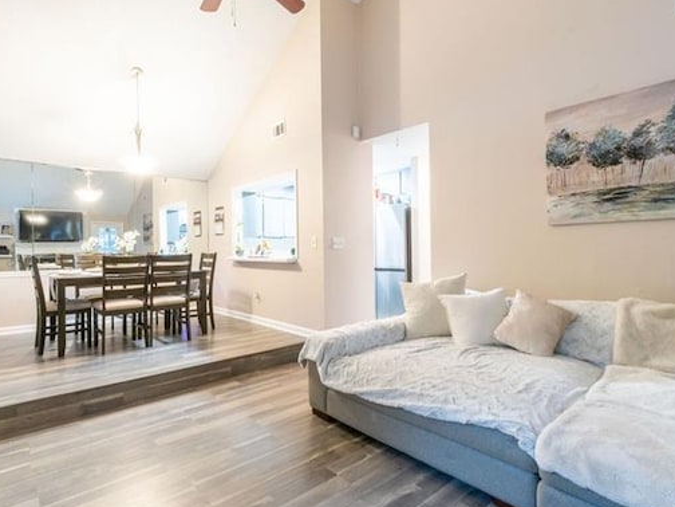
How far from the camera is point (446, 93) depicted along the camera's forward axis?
3.80 m

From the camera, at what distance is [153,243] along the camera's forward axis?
650 cm

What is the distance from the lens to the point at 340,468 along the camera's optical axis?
6.97 ft

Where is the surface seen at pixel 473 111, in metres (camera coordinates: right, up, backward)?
(1.24, 1.30, -3.61)

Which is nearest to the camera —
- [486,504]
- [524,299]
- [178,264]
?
[486,504]

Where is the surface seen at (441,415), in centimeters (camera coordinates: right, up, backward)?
(53, -84, -203)

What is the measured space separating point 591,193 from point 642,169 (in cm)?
32

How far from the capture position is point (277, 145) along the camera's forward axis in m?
4.88

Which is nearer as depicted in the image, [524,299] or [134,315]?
[524,299]

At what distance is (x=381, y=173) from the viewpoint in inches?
252

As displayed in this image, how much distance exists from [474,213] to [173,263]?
3083 millimetres

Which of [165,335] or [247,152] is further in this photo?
[247,152]

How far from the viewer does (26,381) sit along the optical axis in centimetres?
280

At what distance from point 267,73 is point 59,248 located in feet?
12.4

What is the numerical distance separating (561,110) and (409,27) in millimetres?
1895

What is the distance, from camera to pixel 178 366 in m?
3.22

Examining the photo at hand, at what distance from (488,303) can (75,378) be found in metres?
3.21

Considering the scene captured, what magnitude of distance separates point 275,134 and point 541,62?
299 centimetres

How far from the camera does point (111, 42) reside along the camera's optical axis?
3813 millimetres

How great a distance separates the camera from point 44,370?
10.0 feet

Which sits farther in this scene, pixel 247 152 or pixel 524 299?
pixel 247 152

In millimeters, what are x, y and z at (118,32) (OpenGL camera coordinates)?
(-2278, 2287, -3764)

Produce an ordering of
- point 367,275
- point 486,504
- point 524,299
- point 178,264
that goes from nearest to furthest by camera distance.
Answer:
1. point 486,504
2. point 524,299
3. point 178,264
4. point 367,275
